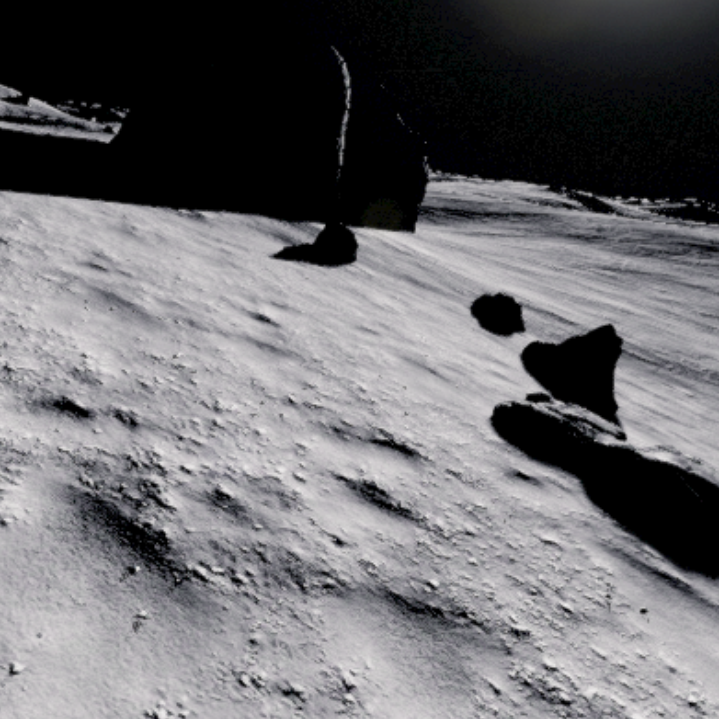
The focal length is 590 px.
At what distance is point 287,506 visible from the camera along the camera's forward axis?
3979 mm

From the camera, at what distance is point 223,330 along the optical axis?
6986 millimetres

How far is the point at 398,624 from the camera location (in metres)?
3.31

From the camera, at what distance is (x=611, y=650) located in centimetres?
383

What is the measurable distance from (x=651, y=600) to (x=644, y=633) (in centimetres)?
52

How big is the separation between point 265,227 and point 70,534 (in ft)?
46.7

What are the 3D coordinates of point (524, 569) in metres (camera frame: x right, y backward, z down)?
(1.15, -4.36, 1.46)

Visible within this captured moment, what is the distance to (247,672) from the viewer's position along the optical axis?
104 inches

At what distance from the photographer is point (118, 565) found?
2926 mm

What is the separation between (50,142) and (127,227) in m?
13.4

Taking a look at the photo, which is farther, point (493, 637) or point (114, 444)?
point (114, 444)

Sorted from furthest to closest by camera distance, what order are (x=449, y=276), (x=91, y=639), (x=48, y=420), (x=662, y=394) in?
(x=449, y=276), (x=662, y=394), (x=48, y=420), (x=91, y=639)

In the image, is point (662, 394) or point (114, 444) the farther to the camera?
point (662, 394)

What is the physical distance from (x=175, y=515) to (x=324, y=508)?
108 cm

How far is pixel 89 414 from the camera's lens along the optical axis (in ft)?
13.6

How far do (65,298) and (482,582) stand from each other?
16.4 ft

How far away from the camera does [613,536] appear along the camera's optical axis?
542 centimetres

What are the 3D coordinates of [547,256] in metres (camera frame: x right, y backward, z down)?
(13.57, -43.84, -7.69)

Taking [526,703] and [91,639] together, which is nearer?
[91,639]

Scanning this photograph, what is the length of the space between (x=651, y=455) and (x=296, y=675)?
5.34 metres

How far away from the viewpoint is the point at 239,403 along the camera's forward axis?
5231mm

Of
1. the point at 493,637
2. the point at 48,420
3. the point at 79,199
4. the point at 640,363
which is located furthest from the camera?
the point at 640,363

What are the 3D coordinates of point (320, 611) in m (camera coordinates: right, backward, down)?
(-0.22, -3.18, 1.31)
